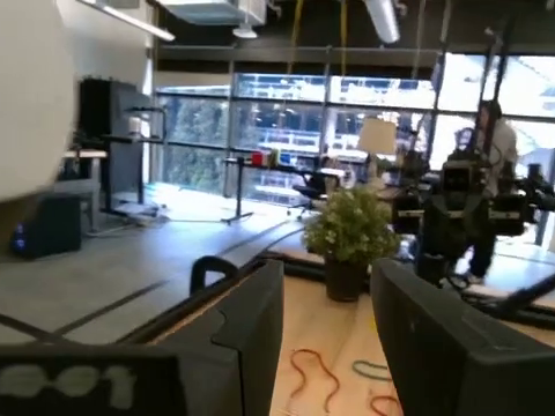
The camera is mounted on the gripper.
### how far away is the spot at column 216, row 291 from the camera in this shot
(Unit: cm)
I'd estimate 69.5 centimeters.

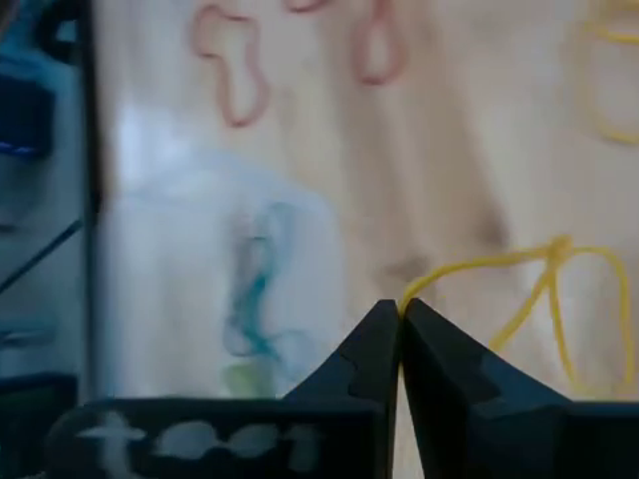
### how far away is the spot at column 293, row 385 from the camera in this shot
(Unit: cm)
I'd estimate 28.3 centimeters.

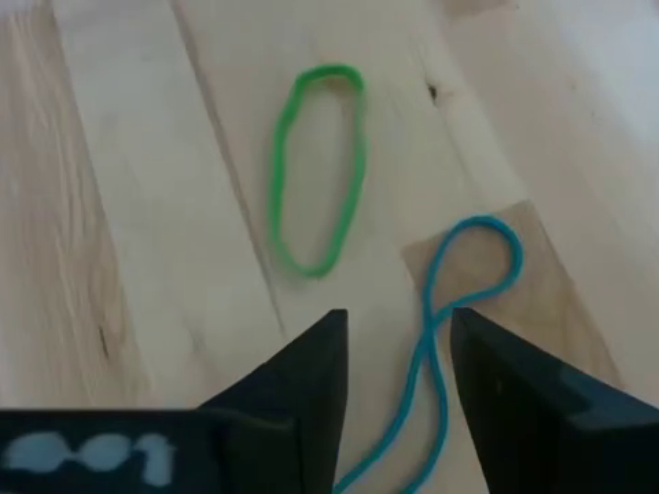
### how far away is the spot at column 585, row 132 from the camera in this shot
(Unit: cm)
I'd estimate 14.4 centimeters.

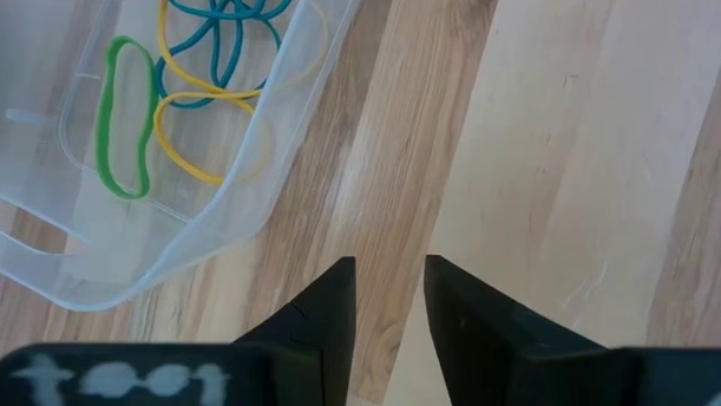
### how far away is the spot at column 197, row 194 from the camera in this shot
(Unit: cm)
I'd estimate 18.2 centimeters.

